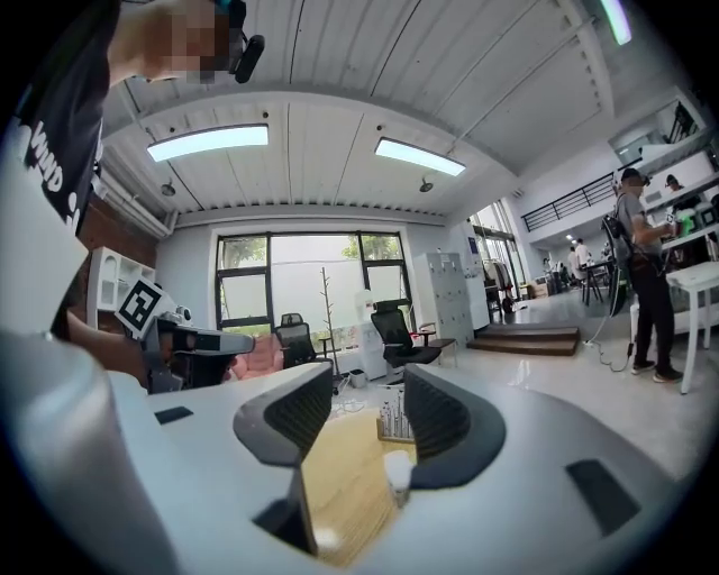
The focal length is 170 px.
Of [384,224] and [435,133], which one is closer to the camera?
[435,133]

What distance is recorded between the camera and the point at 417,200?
3.048 m

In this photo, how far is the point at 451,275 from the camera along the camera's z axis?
2959mm

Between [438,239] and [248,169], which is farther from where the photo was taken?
[438,239]

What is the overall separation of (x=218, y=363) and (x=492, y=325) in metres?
4.079

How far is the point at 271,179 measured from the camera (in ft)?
6.478

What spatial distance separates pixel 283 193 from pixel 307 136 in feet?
3.654

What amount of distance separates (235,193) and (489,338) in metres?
4.916

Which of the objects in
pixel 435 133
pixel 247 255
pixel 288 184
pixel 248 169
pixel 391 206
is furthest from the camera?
pixel 391 206

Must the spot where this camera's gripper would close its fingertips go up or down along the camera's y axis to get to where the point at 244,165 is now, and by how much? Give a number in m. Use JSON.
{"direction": "up", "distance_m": 1.509}

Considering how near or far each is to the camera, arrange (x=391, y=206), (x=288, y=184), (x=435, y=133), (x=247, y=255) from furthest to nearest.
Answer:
(x=391, y=206) → (x=247, y=255) → (x=288, y=184) → (x=435, y=133)

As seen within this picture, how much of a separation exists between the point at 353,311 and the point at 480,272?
326.5cm

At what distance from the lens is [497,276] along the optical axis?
3684 mm

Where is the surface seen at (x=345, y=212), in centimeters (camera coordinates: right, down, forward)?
(-35.3, -124.8, 292.4)

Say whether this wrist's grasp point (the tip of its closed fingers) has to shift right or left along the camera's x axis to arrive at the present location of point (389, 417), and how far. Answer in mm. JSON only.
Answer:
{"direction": "right", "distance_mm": 67}

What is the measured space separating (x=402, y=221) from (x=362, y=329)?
7.805 ft

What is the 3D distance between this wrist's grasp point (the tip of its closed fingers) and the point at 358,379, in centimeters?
234.7

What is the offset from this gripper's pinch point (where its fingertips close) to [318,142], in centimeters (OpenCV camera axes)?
(-52.1, -164.0, 145.6)

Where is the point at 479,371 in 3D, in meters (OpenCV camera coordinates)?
(1.504, 1.183, 1.826)

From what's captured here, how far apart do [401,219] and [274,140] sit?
2590 mm

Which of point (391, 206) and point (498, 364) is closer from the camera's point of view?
point (498, 364)

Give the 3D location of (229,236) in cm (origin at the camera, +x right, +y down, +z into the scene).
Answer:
(-248.3, -83.2, 256.5)

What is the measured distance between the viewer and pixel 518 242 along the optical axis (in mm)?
3818

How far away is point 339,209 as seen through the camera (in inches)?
114.27

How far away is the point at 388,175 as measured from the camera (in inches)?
90.62

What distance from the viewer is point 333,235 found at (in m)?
3.243

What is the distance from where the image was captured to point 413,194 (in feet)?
9.376
